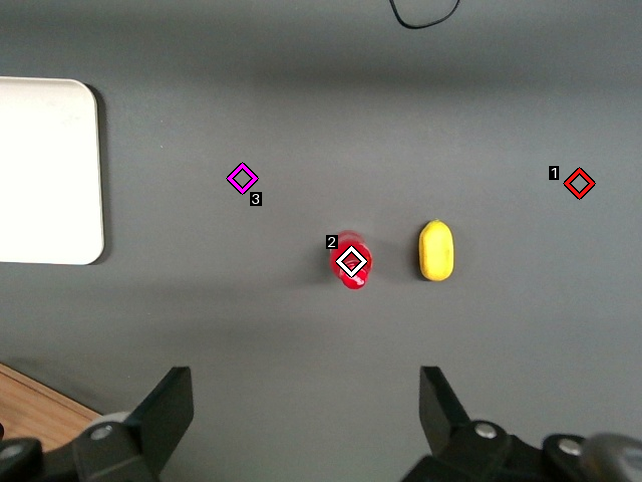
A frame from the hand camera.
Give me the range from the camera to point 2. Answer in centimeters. 41.4 cm
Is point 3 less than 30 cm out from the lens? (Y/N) N
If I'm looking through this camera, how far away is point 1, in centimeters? 57.4 cm
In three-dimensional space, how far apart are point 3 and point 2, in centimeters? 24.5 cm
